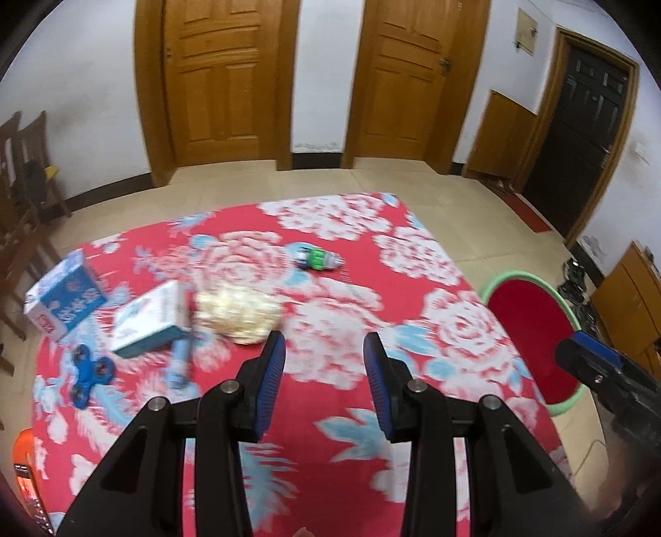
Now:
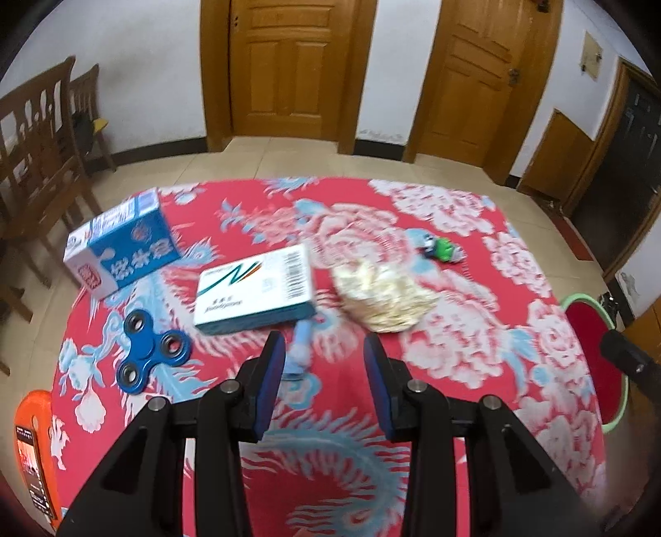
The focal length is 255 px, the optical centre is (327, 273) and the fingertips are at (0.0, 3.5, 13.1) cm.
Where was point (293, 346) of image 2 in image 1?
[173, 362]
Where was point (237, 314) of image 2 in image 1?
[134, 340]
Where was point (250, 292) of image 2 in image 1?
[141, 322]
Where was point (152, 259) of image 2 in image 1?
[86, 304]
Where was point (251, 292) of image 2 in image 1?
[142, 323]
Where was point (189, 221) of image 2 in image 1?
[113, 268]
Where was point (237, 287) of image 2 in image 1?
[135, 320]
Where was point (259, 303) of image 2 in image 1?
[146, 330]
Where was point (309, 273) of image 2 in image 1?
[180, 303]
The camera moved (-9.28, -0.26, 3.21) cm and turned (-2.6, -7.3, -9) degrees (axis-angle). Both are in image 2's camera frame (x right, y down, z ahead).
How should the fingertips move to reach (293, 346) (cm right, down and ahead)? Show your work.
Match in image 1: (173, 362)
Lens distortion: too large to triangulate
Estimated depth: about 15.9 cm
Right of the camera: about -2.2 cm
Down from the camera: about 4.8 cm
Offset = (right, down, depth) - fingertips = (-2.2, 4.8, 15.9) - (0.0, 3.5, 13.1) = (-2.2, 1.3, 2.8) cm
Would closing now pinch that exact spot? no
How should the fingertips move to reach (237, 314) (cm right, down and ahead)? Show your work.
Match in image 1: (134, 340)
Lens distortion: too large to triangulate
Estimated depth: about 15.9 cm
Right of the camera: about -5.9 cm
Down from the camera: about 2.7 cm
Offset = (right, down, depth) - fingertips = (-5.9, 2.7, 15.9) - (0.0, 3.5, 13.1) = (-5.9, -0.8, 2.8) cm
Would closing now pinch that exact spot? no
